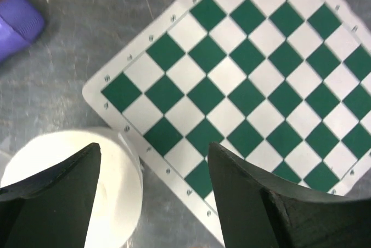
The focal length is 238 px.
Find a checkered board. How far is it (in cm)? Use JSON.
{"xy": [254, 81], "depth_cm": 30.4}
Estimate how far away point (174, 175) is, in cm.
29.5
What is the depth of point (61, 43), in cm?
28.8
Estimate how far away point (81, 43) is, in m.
0.289
